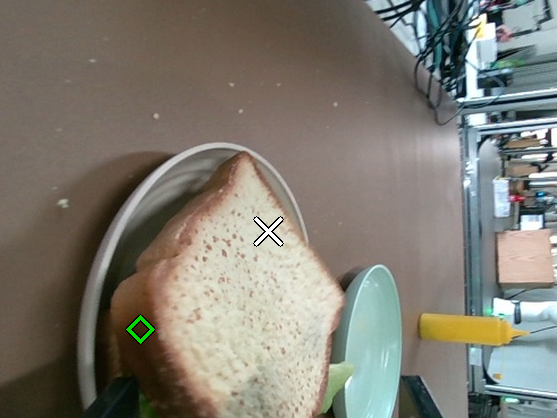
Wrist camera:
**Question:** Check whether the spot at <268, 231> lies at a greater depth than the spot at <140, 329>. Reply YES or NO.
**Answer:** YES.

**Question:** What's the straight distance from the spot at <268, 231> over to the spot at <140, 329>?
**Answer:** The spot at <268, 231> and the spot at <140, 329> sit about 3.4 in from each other.

